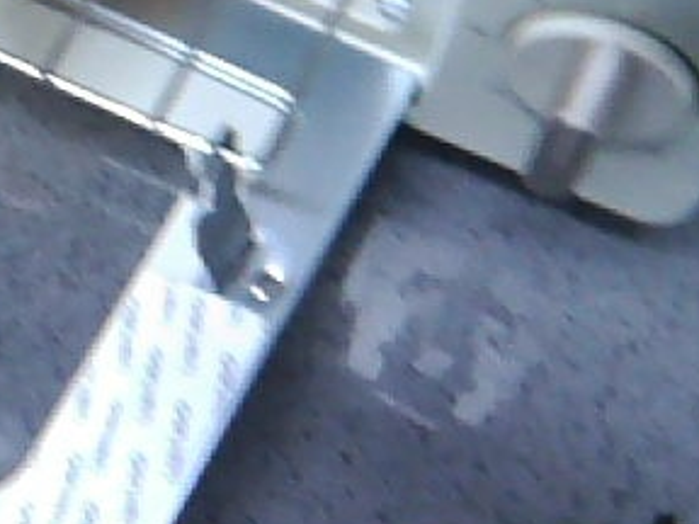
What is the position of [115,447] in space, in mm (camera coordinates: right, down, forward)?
(-46, 37, 232)

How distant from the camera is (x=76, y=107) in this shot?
0.297 m

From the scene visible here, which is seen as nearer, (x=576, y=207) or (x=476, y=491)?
(x=476, y=491)

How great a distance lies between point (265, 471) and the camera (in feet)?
0.891

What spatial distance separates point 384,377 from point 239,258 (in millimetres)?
55

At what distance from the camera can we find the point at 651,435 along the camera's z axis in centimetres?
28.2

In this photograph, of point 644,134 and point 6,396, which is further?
point 6,396

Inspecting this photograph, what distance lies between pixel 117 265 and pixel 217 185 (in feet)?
0.234

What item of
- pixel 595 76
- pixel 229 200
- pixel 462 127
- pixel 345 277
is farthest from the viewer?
pixel 345 277

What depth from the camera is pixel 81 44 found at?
0.259m

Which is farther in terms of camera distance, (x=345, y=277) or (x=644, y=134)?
(x=345, y=277)

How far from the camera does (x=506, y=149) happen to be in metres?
0.261

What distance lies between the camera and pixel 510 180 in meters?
0.300

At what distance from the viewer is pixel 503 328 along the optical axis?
0.943ft

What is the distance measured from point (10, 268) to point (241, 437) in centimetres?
6.9

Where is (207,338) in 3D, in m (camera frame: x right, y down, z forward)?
(-0.029, 0.015, 0.239)

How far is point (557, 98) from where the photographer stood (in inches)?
8.40

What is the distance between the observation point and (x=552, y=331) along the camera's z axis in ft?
0.946

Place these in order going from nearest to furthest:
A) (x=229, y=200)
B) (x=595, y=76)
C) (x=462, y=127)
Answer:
(x=595, y=76), (x=229, y=200), (x=462, y=127)

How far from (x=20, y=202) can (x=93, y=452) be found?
8.1 cm

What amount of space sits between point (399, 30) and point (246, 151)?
42 millimetres

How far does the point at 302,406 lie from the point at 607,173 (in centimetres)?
8.6

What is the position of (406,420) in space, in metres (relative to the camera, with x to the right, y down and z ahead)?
(0.013, 0.037, 0.278)
